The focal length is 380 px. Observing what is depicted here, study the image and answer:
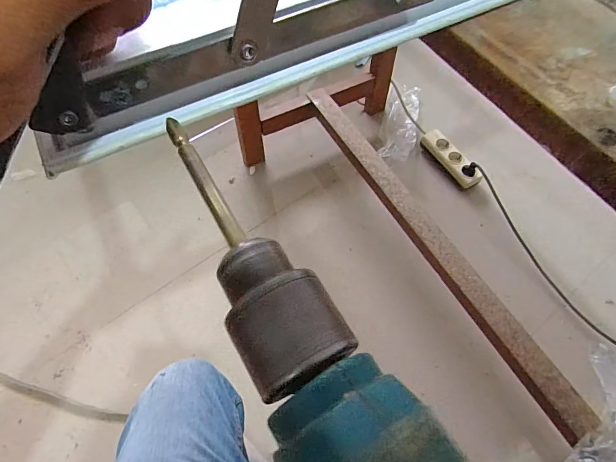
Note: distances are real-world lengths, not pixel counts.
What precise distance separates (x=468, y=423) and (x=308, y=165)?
715mm

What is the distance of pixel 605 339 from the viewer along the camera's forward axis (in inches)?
30.82

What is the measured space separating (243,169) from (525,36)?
0.89 metres

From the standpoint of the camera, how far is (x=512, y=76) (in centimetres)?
19.9

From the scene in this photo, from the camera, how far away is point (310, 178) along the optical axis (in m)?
1.06

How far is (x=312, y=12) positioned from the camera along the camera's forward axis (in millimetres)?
174

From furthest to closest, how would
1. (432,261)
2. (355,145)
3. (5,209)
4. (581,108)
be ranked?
(5,209) → (355,145) → (432,261) → (581,108)

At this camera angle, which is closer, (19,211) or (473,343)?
(473,343)

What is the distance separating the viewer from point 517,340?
67.2 cm

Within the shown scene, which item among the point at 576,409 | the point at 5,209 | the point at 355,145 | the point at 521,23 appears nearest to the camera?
the point at 521,23

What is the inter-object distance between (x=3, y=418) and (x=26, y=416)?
43mm

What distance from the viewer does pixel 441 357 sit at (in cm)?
80.5

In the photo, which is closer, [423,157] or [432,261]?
[432,261]

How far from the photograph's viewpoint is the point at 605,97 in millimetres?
188

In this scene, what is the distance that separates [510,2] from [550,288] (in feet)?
2.54

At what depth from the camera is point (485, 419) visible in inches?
29.46

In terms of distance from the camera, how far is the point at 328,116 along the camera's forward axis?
93.7 cm

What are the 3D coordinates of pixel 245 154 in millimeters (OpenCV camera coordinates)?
(-163, -200, 1004)

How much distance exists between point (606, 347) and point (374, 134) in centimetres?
71.0

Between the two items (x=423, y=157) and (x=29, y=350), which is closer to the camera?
(x=29, y=350)

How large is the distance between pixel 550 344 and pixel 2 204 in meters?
1.33

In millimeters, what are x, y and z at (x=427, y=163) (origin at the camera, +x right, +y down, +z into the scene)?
(327, -185, 1052)

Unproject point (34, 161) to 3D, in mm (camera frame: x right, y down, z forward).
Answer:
(-729, -185, 1024)
